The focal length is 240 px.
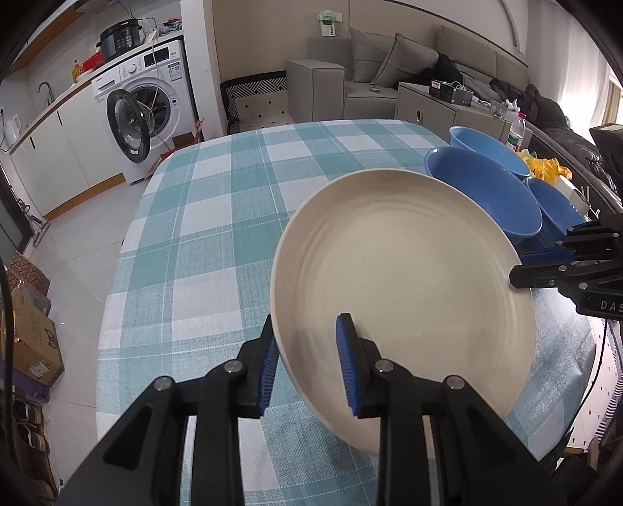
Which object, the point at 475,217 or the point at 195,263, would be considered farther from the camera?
the point at 195,263

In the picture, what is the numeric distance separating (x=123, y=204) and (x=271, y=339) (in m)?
1.615

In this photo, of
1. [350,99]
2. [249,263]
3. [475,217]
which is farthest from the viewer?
[350,99]

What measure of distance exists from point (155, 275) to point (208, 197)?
0.150m

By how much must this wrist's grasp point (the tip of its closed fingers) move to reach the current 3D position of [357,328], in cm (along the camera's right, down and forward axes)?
(2.8, 0.6, 0.3)

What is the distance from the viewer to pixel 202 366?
0.603 ft

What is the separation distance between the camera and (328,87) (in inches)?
39.97

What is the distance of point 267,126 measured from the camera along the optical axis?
1.661 m

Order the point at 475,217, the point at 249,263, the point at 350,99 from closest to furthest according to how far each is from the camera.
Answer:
the point at 475,217
the point at 249,263
the point at 350,99

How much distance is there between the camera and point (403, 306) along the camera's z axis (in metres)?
0.142

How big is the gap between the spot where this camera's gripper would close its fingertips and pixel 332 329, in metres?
0.014

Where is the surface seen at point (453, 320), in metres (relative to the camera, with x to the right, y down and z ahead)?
(0.099, 0.042, 0.139)

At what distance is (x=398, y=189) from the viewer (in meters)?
0.172

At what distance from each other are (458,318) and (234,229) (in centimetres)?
26.3

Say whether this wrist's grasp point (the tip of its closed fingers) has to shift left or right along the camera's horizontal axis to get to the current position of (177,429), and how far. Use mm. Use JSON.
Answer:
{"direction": "left", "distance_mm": 41}

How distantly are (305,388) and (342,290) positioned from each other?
0.063m

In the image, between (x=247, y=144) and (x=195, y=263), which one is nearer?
(x=195, y=263)

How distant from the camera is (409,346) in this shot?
130 mm

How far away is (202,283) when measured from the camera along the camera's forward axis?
9.47 inches

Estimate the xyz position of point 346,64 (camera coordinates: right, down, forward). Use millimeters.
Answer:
(281, -1481, 1363)

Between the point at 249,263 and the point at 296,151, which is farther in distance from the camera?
the point at 296,151

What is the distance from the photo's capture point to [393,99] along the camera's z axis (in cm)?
111.1

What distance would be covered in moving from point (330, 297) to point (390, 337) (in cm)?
4.4

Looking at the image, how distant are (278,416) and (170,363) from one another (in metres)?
0.112

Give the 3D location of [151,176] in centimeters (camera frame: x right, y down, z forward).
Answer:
(-107.0, -55.7, 128.9)

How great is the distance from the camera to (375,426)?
0.095 m

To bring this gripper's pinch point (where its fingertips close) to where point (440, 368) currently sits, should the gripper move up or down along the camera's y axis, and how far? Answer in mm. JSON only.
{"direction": "down", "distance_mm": 35}
